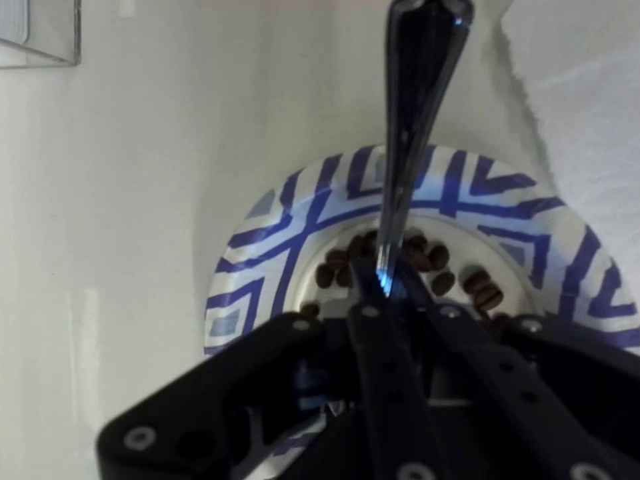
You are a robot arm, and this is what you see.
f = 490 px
Input: For this image, determine the depth of the handle @ (419, 73). Use centimetres. Round it.
Output: 12 centimetres
Input: How far does the surface at (549, 257) lie from the point of view of this shot (centimetres)? Round it.
Output: 17 centimetres
Input: Depth to the surface at (355, 326), please. Use centimetres. Round it.
Output: 12 centimetres
Input: The handle @ (419, 73) is how far from the surface at (264, 213) (centimetres)? Round it.
Output: 8 centimetres
Input: distance from the surface at (180, 462) to the surface at (355, 326) (centimetres)? Round it.
Output: 5 centimetres
Input: Hey, which is nearer the camera, the surface at (264, 213) or the surface at (376, 416)?
Output: the surface at (376, 416)
Input: Please tell me the depth of the surface at (180, 462) as seen from the camera. Use centimetres. Round it.
Output: 8 centimetres
